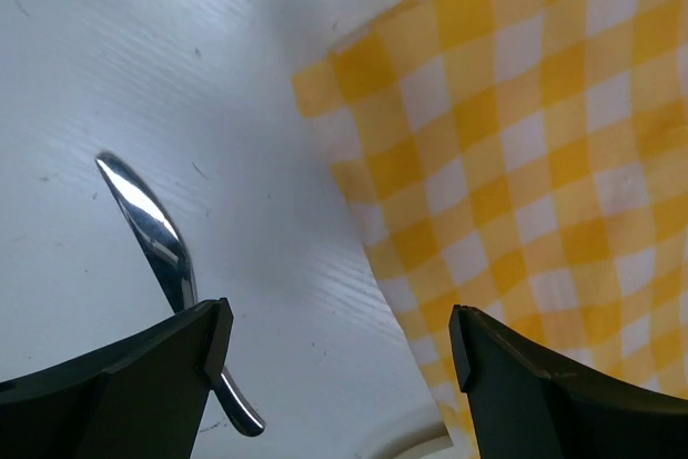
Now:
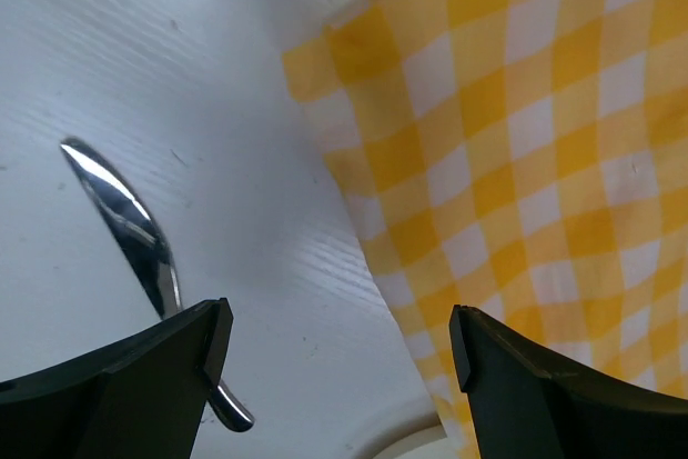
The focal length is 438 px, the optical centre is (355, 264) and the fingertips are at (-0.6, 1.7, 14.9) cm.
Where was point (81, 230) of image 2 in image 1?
[110, 236]
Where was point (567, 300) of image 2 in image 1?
[567, 307]
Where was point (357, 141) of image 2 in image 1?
[360, 153]
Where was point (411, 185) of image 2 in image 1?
[410, 194]
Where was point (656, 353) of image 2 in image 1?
[659, 362]
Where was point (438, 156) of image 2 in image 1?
[436, 167]
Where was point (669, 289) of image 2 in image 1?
[669, 297]
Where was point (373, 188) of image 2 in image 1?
[375, 196]
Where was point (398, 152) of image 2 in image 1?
[397, 163]
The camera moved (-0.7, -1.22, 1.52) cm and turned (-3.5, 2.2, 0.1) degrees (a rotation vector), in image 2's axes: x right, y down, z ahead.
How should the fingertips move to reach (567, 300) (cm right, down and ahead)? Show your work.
In image 1: (567, 307)
Lens distortion: small
With the camera's turn undone = (567, 307) rotated by (3.5, -2.2, -0.1) degrees = (546, 279)
Disparity in x = 546 − 567 = -21 px
Pixels from centre = 546 − 355 = 191 px
Depth = (focal length × move right − pixels from centre × move ahead) / disparity = (438 × (-0.7) − 191 × 1.52) / (-21) = (-306.6 − 290.32) / (-21) = -596.92 / (-21) = 28.4 cm
Right of the camera ≈ 13.9 cm
Down from the camera ≈ 2.4 cm
From the fingertips = (right, down, depth) − fingertips = (13.9, 2.4, 28.4) − (-0.6, 1.7, 14.9) = (14.5, 0.7, 13.5) cm
Between the fingers? no
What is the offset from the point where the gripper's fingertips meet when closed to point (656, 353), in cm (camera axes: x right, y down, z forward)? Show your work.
In image 1: (659, 362)
Lens distortion: small
With the camera's turn undone = (659, 362) rotated by (3.5, -2.2, -0.1) degrees = (632, 332)
Disparity in x = 632 − 656 = -24 px
Pixels from centre = 632 − 355 = 277 px
Depth = (focal length × move right − pixels from centre × move ahead) / disparity = (438 × (-0.7) − 277 × 1.52) / (-24) = (-306.6 − 421.04) / (-24) = -727.64 / (-24) = 30.3 cm
Right of the camera ≈ 21.2 cm
Down from the camera ≈ 6.3 cm
From the fingertips = (right, down, depth) − fingertips = (21.2, 6.3, 30.3) − (-0.6, 1.7, 14.9) = (21.8, 4.6, 15.4) cm
Between the fingers? no
